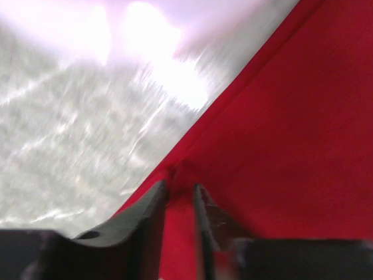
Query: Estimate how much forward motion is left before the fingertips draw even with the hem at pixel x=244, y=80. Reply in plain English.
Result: Counting only the direction the gripper points, the hem at pixel x=244, y=80 is ahead of the jaw tips by 4.4 cm.
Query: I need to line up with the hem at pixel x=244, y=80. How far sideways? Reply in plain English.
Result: For the fingers to line up with the hem at pixel x=244, y=80, the hand should shift 3.6 cm right.
